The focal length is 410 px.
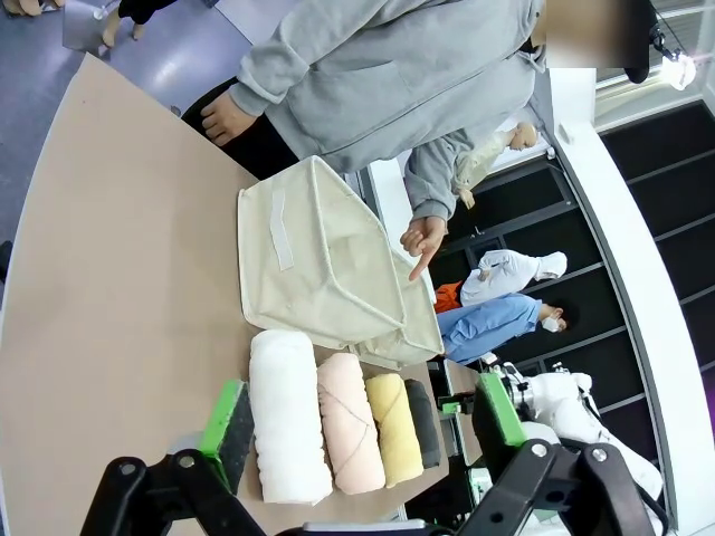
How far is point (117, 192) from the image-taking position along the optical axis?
1.235 ft

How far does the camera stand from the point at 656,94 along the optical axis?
136.97 inches

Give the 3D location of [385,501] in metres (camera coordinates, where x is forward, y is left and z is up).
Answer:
(0.682, -0.055, -0.430)

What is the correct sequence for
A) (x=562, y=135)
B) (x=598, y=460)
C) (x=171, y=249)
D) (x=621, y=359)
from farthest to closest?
1. (x=562, y=135)
2. (x=621, y=359)
3. (x=171, y=249)
4. (x=598, y=460)

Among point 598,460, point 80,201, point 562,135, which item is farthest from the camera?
point 562,135

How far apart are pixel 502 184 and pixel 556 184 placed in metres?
0.673

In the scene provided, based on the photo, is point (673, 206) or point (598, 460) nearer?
point (598, 460)

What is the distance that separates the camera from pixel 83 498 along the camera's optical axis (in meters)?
0.230

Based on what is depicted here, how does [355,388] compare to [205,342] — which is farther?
[355,388]

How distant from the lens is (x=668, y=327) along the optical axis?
3.239 meters

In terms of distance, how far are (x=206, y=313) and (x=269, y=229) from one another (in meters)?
0.148

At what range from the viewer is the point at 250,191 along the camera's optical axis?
1.904 feet

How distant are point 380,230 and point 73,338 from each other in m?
0.593

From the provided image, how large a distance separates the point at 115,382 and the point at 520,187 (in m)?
4.840

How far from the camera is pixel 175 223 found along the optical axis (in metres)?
0.449

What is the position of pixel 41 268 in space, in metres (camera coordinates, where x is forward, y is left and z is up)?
(0.269, 0.266, 0.005)

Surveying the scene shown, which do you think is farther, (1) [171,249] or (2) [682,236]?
(2) [682,236]

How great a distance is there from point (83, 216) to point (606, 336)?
15.483 ft

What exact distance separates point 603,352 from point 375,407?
4.148m

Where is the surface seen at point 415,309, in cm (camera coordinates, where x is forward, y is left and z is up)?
(103.6, -14.9, -9.2)

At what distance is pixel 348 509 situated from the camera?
565 millimetres

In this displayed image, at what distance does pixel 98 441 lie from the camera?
268 mm

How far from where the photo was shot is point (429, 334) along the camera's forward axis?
100.1cm
